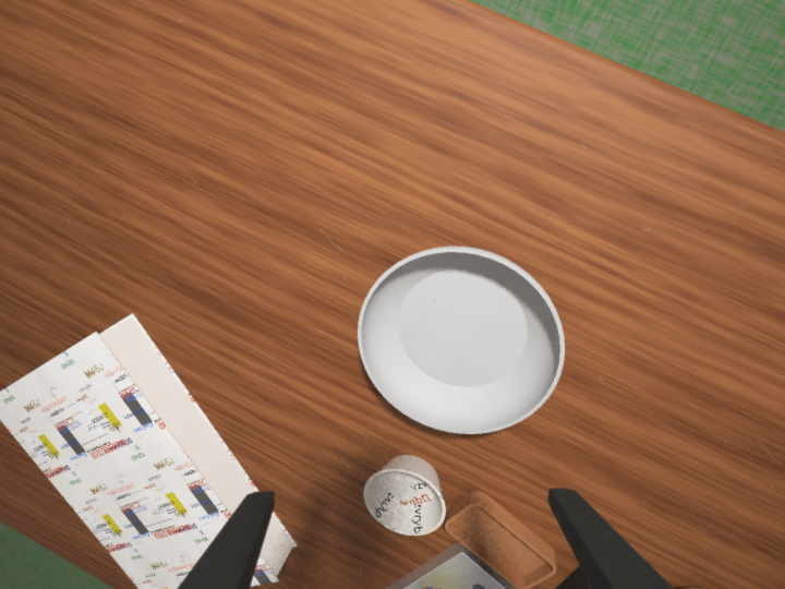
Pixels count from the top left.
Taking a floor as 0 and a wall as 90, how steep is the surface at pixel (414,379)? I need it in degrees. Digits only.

34

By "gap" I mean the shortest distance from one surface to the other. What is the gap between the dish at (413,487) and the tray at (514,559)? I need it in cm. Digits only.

1

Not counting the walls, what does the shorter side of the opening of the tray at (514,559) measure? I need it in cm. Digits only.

3

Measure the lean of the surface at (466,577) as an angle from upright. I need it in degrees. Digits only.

90

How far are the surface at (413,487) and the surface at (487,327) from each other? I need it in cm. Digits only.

12

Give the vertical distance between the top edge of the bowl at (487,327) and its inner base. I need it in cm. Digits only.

2

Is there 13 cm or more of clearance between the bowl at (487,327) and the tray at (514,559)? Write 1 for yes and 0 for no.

0

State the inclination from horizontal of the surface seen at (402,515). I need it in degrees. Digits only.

70

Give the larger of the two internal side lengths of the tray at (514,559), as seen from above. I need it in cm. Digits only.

6

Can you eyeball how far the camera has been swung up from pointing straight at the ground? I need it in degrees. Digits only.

26

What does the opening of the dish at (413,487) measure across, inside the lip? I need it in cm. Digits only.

5

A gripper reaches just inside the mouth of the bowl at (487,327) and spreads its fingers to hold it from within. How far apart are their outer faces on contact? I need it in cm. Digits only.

10

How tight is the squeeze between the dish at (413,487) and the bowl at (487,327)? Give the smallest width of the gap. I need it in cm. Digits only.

4

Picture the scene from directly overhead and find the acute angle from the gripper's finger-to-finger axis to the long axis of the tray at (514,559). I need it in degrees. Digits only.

36

